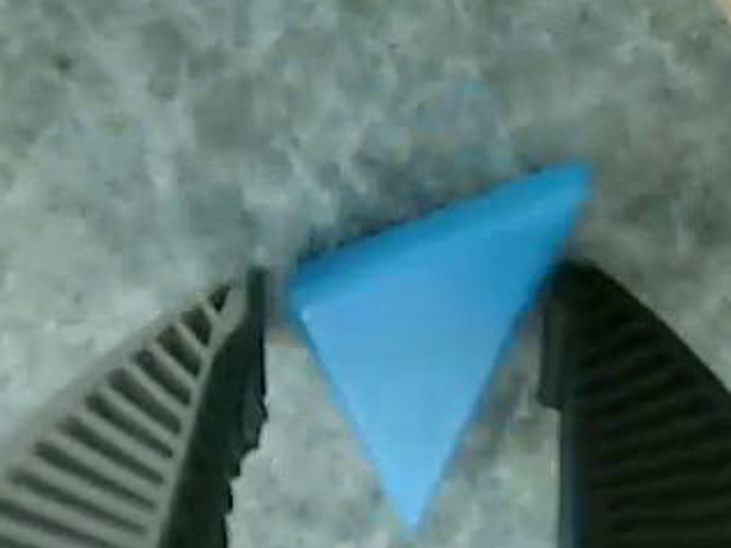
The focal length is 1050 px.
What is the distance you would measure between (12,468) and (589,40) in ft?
0.217

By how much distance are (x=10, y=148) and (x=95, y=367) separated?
2.4 cm

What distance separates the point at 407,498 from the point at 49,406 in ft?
0.140

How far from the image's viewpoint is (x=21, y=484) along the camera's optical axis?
0.091 meters

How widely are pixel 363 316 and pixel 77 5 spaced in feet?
0.137

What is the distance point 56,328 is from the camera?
11.6 centimetres

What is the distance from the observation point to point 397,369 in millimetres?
112

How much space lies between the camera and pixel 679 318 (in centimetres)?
12.0

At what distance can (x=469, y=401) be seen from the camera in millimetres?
116

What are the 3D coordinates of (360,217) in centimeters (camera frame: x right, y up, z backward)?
(0.0, 0.6, -11.1)

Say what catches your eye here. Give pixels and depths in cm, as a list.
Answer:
- blue triangle (439,328): 11.1 cm

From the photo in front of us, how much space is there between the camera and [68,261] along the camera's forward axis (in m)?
0.112

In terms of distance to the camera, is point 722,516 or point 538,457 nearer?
point 722,516

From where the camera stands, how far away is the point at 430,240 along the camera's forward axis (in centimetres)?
10.7

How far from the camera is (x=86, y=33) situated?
0.325 feet

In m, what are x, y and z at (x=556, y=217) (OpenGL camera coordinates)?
(0.020, 0.006, -0.108)
